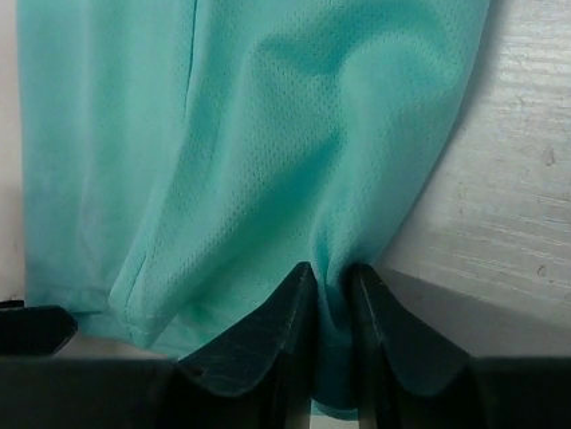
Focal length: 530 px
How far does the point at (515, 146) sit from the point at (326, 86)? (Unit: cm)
5.3 cm or so.
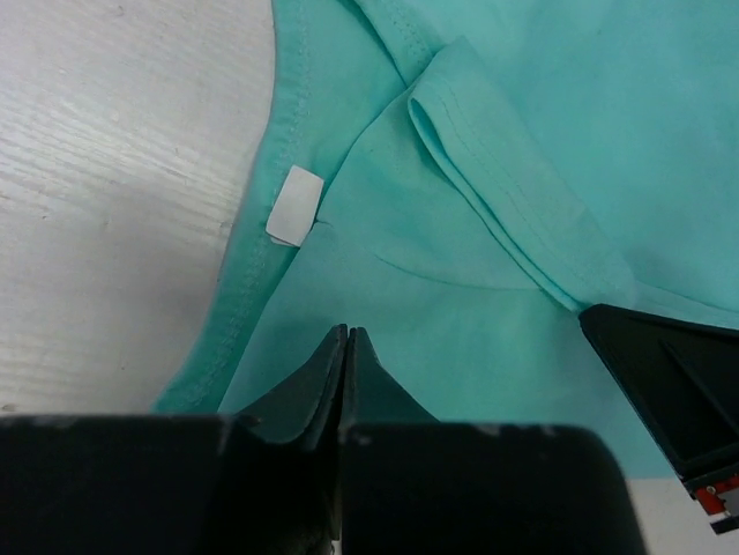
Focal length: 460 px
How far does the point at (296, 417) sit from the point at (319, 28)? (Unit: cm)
14.4 cm or so.
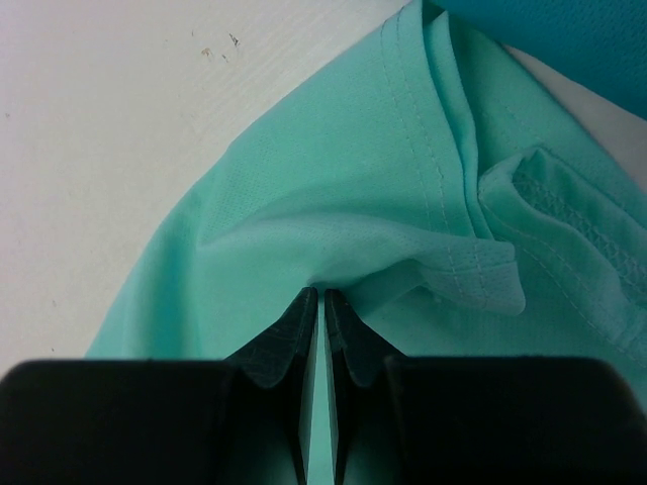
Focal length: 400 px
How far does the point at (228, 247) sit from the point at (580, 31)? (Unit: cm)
14.4 cm or so.
